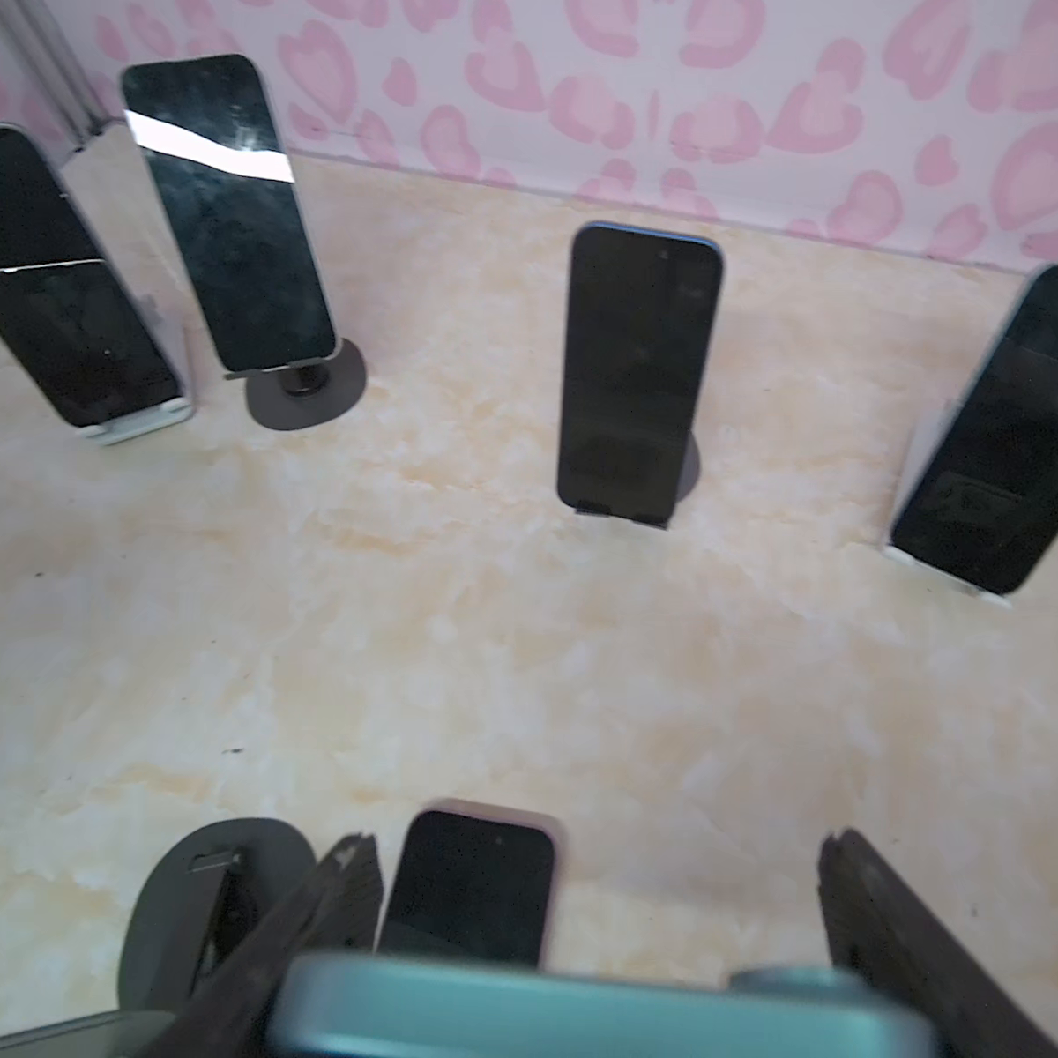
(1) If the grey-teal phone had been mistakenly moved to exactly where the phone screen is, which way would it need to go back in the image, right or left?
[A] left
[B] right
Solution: [B] right
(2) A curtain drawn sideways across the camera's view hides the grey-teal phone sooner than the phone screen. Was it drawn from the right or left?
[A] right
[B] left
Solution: [A] right
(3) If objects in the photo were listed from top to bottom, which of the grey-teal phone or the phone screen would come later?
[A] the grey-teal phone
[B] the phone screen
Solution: [A] the grey-teal phone
